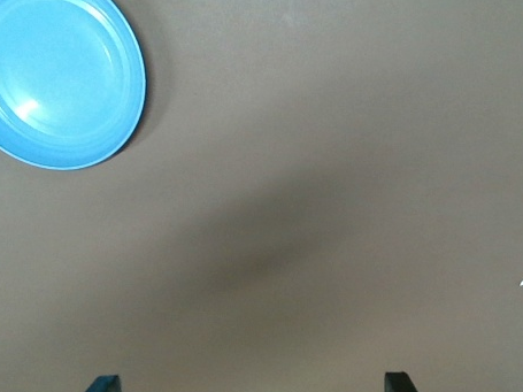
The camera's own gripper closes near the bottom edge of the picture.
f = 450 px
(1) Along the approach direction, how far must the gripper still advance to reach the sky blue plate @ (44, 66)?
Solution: I'd say 31.3 centimeters.
